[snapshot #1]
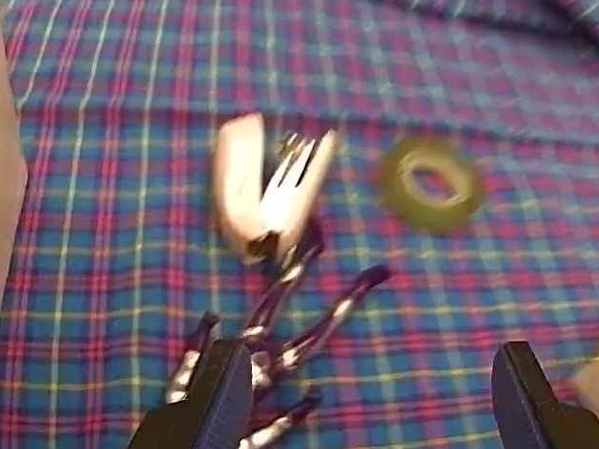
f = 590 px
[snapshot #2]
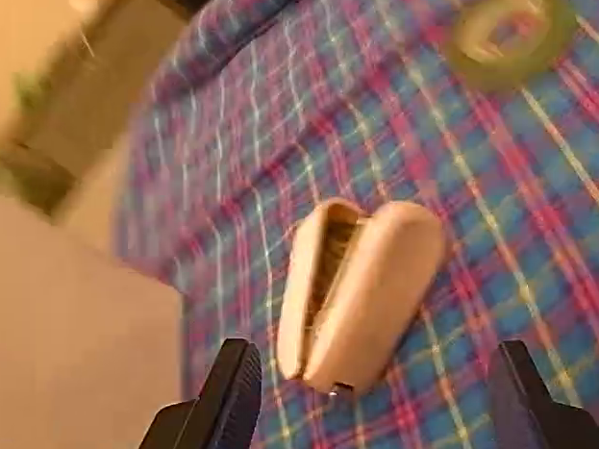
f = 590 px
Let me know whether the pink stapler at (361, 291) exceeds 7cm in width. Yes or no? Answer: no
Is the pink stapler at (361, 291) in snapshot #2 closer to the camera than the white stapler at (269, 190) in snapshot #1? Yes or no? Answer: yes
